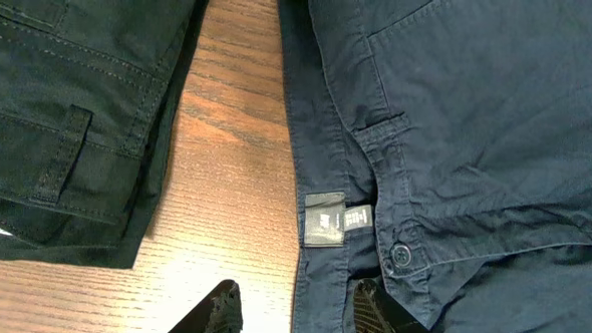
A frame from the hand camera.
Query: If this photo were flipped left to right, which half would the dark button located at (401, 255) appear in, right or left?
Result: left
Query: Which side of the image centre has room free of the navy garment located at (451, 93), left or right?
Result: left
